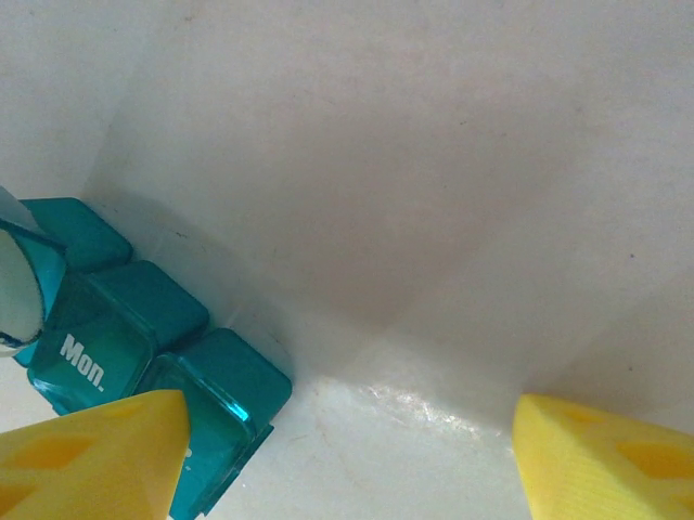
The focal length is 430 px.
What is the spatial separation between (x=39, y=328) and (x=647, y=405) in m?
0.133

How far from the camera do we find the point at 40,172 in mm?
124

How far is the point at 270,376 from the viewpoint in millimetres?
104

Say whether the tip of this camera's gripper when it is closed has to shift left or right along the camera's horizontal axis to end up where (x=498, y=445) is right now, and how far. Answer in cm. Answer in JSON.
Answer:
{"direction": "right", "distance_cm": 3.3}

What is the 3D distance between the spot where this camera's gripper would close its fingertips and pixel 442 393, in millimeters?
21

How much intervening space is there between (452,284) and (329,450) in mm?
55

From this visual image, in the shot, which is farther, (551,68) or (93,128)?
(93,128)

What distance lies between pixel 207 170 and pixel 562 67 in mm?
80

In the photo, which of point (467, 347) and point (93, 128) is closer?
point (467, 347)

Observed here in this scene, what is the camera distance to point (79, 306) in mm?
97

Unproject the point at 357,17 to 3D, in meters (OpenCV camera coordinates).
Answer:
(0.003, -0.050, 0.087)

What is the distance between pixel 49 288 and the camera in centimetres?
9.8

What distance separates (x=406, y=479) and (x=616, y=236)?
0.241 feet

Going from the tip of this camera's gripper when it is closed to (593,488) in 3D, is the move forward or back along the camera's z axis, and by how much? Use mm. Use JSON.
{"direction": "back", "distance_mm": 29}

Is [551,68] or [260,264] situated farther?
[260,264]

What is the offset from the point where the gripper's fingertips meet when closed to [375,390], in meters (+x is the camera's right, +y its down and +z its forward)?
(0.006, -0.002, 0.009)

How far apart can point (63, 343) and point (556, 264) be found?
0.366 ft

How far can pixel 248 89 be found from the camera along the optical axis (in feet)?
0.320

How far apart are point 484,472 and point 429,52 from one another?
0.304ft

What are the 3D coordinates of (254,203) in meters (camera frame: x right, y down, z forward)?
(-0.022, -0.014, 0.103)

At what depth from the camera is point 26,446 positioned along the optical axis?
68mm

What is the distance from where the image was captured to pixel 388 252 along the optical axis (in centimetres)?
9.5

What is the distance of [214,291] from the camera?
4.41 inches

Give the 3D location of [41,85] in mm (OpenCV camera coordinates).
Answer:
(-84, -49, 117)

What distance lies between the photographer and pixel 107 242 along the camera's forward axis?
109 mm
